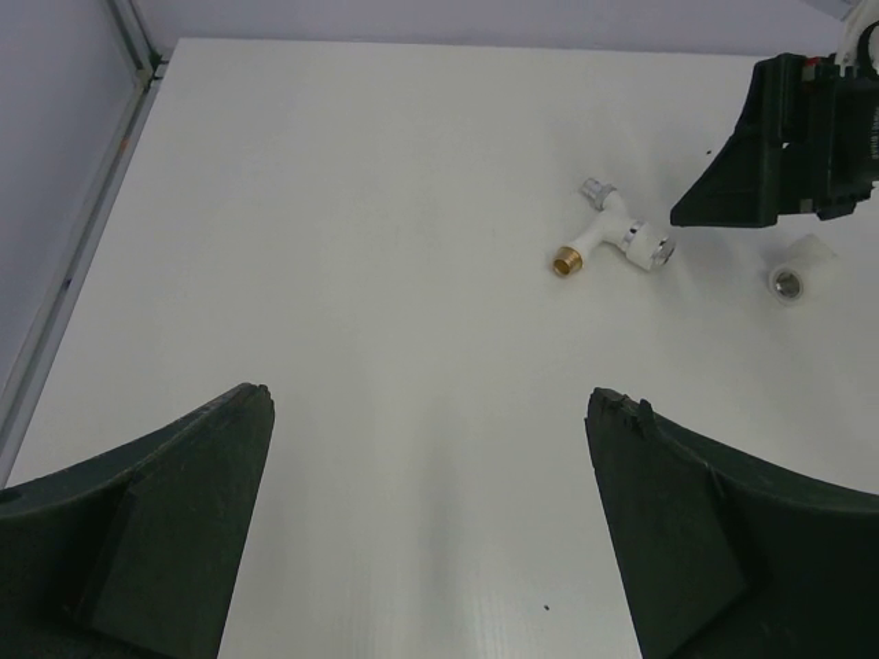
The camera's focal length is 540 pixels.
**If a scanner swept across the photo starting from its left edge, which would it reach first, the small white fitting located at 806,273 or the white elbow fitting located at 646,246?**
The white elbow fitting

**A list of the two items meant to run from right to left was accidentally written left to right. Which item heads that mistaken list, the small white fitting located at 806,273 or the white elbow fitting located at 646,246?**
The white elbow fitting

